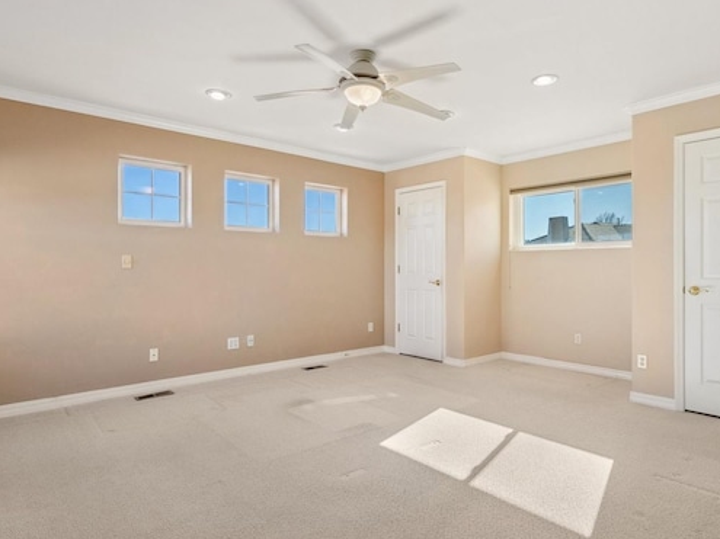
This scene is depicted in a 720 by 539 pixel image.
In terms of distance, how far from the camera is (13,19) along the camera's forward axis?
270 centimetres

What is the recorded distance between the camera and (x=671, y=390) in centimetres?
360

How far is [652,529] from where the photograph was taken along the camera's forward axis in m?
1.96

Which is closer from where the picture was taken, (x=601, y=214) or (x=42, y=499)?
(x=42, y=499)

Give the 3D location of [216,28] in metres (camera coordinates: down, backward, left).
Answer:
(-1.44, -2.74, 0.85)

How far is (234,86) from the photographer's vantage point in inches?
142

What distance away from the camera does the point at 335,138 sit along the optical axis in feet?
16.6

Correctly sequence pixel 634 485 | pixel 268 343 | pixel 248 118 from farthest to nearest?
1. pixel 268 343
2. pixel 248 118
3. pixel 634 485

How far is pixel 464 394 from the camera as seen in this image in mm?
4159

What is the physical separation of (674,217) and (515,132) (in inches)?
70.1

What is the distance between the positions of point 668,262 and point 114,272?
4.83 m

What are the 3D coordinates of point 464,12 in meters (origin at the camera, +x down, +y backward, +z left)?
(-1.44, -2.49, -0.59)

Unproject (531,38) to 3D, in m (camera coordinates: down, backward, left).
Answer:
(-1.43, -2.75, -1.07)

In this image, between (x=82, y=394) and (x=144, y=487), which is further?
(x=82, y=394)

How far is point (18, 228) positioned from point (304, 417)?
109 inches

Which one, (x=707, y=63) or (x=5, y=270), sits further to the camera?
(x=5, y=270)

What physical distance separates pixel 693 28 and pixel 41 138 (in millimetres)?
4795

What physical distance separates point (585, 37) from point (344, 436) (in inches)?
120

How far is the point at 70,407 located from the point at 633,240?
16.5 ft

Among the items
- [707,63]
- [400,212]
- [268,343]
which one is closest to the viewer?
[707,63]

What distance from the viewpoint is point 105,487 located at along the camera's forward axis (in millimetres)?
2500

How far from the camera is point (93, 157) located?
4.13 metres

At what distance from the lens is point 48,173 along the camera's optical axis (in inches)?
154
